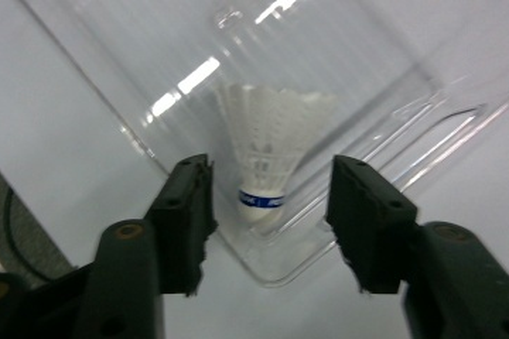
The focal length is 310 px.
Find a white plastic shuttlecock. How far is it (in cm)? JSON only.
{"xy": [276, 119], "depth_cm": 15.5}
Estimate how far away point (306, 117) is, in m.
0.158
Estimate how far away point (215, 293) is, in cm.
19.6
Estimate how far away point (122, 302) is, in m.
0.052
